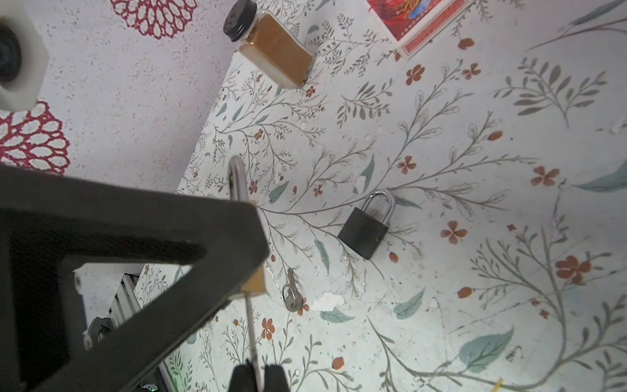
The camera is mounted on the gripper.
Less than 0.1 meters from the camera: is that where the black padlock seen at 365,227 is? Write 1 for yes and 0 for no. 0
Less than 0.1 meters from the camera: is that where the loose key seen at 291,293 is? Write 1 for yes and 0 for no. 0
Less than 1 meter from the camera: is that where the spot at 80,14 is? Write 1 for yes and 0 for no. 1
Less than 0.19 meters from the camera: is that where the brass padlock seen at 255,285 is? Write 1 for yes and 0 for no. 1
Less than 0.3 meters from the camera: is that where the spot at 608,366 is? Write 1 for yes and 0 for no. 1
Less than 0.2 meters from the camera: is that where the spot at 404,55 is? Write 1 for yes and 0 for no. 0
